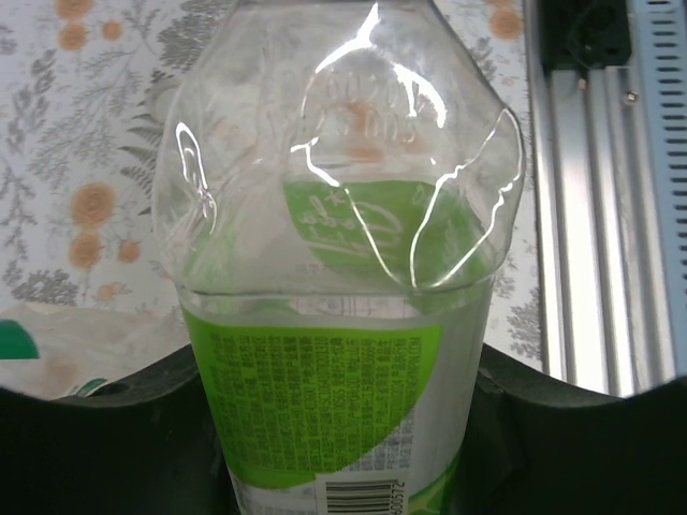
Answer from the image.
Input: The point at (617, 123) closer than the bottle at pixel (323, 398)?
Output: nope
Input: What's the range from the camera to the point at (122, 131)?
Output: Maybe 37.5 centimeters.
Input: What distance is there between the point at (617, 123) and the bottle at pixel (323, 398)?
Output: ~38.3 centimeters
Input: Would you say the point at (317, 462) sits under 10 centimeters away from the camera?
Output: yep
